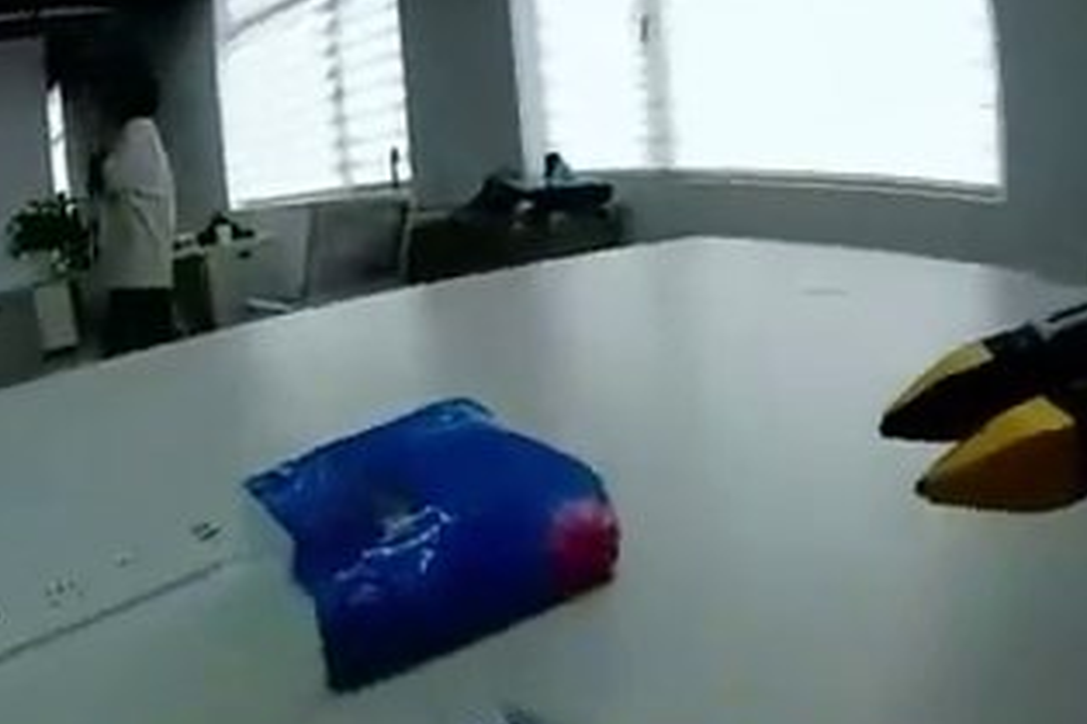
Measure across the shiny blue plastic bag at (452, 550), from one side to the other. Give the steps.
Real size: about 9.1 cm
Edge pixels: (398, 422), (487, 632)
Apparent size = sqrt((487 - 398)^2 + (632 - 422)^2) = 228 px
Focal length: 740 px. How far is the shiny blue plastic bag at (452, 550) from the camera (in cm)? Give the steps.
Distance = focal length * real size / apparent size = 740 * 9.1 / 228 = 29.5 cm
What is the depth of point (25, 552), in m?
0.351
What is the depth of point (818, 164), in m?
1.955
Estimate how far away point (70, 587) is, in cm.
31.4
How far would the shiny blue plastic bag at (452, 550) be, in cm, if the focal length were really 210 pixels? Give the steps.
Distance = focal length * real size / apparent size = 210 * 9.1 / 228 = 8.4 cm
